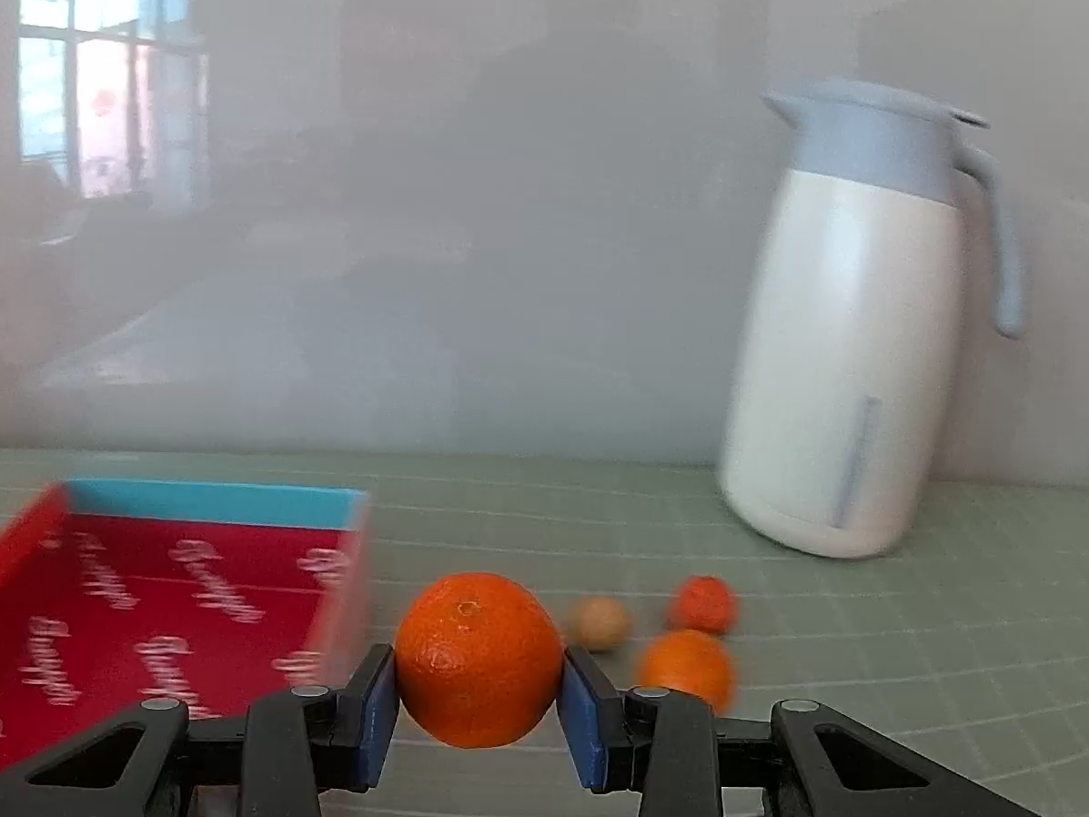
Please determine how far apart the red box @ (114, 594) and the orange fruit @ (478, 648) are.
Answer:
10.7 inches
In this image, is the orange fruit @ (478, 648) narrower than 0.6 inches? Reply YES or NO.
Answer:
NO
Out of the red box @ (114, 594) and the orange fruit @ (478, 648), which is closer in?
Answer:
the orange fruit
